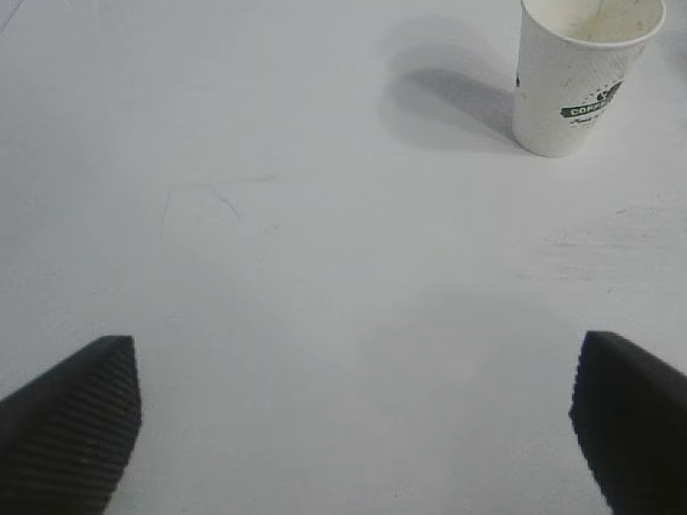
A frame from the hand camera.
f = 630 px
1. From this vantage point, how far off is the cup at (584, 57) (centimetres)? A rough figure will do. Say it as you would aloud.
Thirty-four centimetres
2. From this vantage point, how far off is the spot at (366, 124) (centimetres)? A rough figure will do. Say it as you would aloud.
Forty-six centimetres
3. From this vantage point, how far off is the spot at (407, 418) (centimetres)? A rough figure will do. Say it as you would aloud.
Thirty-four centimetres
